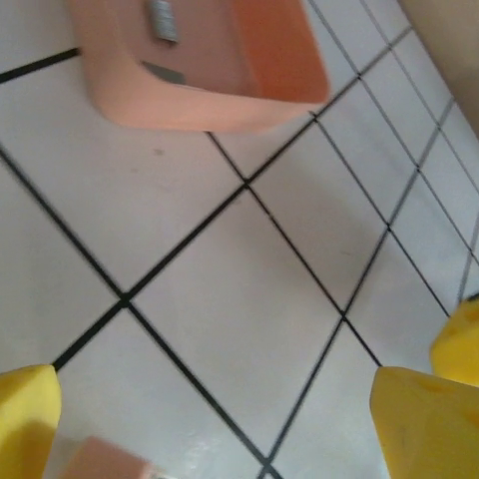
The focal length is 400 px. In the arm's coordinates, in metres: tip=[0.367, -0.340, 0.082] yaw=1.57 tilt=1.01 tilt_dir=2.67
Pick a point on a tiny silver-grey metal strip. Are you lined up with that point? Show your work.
Tiny silver-grey metal strip: at (162, 20)
Spot straight below the gripper: (105, 392)
Gap right in the image ≈ 0.006 m
Gap up in the image ≈ 0.185 m
Image right, in the arm's axes = (cos(yaw), sin(yaw)) = (cos(1.57), sin(1.57)) = (0.001, 1.000)
Image up, in the arm's axes = (-sin(yaw), cos(yaw)) = (-1.000, 0.001)
Move = gap right * image right + gap up * image up = 0.006 * (0.001, 1.000) + 0.185 * (-1.000, 0.001) = (-0.185, 0.006) m
New position = tip + move = (0.367, -0.340) + (-0.185, 0.006) = (0.182, -0.334) m
Distance to move = sqrt((-0.185)^2 + 0.006^2) = 0.185 m
Lined up (within 0.02 m)? 0.185 >= 0.02, so no
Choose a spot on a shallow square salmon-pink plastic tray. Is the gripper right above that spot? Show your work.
Shallow square salmon-pink plastic tray: at (192, 95)
Spot straight below the gripper: (105, 392)
Gap right in the image ≈ 0.006 m
Gap up in the image ≈ 0.110 m
Image right, in the arm's axes = (cos(yaw), sin(yaw)) = (cos(1.57), sin(1.57)) = (0.001, 1.000)
Image up, in the arm's axes = (-sin(yaw), cos(yaw)) = (-1.000, 0.001)
Move = gap right * image right + gap up * image up = 0.006 * (0.001, 1.000) + 0.110 * (-1.000, 0.001) = (-0.110, 0.006) m
New position = tip + move = (0.367, -0.340) + (-0.110, 0.006) = (0.257, -0.334) m
Distance to move = sqrt((-0.110)^2 + 0.006^2) = 0.110 m
Lined up (within 0.02 m)? 0.110 >= 0.02, so no
